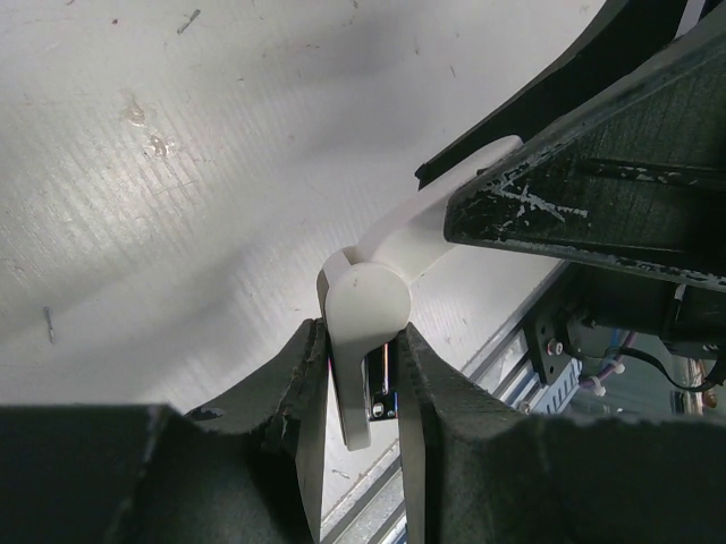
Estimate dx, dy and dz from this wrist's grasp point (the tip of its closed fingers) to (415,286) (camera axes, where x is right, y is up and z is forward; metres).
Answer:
(0.029, 0.013, 0.100)

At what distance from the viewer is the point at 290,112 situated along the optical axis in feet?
0.619

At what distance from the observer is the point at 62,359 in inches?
5.70

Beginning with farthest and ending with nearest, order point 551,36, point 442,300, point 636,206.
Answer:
point 551,36 → point 442,300 → point 636,206

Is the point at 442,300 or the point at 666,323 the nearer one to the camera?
the point at 442,300

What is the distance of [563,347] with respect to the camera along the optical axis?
36.6cm

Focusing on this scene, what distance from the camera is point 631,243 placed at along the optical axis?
0.111 m

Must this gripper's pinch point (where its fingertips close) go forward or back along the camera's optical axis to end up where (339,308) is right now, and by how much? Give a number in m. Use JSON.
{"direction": "back", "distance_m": 0.023}

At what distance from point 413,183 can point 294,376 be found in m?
0.168

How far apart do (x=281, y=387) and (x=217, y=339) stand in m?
0.099

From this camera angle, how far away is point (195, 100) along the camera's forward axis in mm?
163

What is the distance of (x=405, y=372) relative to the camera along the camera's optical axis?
105mm

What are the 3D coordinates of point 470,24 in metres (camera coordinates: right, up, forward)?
(0.062, 0.147, 0.257)

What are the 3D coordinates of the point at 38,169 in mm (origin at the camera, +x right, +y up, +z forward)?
(-100, 33, 135)

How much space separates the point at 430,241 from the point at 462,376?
0.047m

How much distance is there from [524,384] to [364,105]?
0.813ft

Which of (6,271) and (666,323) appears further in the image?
(666,323)

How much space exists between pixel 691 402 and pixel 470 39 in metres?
0.683

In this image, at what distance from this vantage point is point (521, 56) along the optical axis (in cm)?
29.3

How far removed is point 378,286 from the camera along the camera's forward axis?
0.127 m

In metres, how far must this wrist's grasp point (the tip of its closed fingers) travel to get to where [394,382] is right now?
0.021

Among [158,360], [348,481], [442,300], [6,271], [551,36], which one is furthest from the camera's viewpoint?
[551,36]

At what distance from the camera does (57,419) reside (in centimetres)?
3.4

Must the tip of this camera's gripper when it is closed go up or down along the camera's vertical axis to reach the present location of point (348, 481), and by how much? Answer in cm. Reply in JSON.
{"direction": "down", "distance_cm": 9.0}

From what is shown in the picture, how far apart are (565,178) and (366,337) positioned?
6.8cm

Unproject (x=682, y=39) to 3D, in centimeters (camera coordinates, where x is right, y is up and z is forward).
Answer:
(7.3, 5.4, 10.1)
